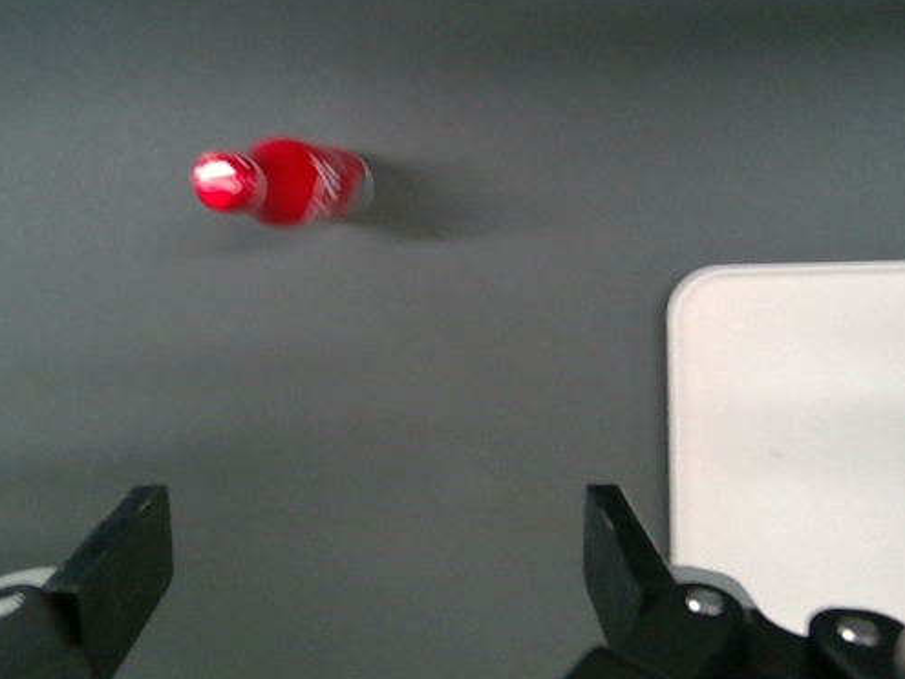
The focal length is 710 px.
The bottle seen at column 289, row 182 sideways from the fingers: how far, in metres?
0.057m to the left
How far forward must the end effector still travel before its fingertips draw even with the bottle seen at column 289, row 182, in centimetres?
22.6cm
